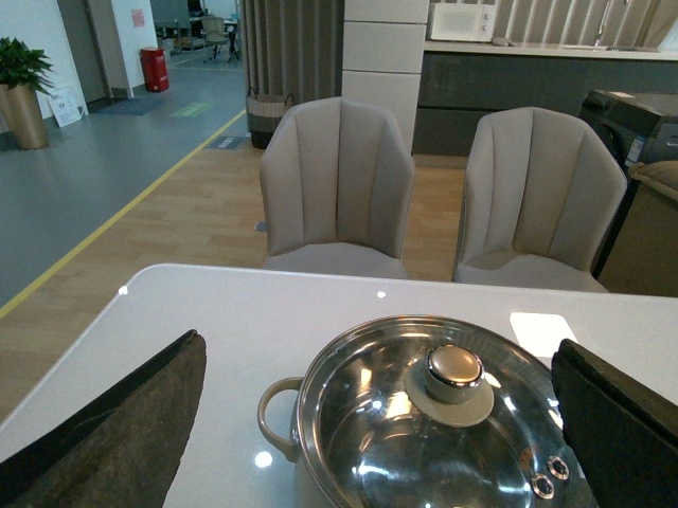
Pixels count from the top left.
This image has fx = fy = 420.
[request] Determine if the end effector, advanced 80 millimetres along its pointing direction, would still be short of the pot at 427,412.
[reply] yep
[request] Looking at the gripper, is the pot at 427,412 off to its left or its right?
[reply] right
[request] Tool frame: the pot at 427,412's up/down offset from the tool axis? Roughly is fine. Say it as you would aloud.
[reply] down one hundred eighty-six millimetres
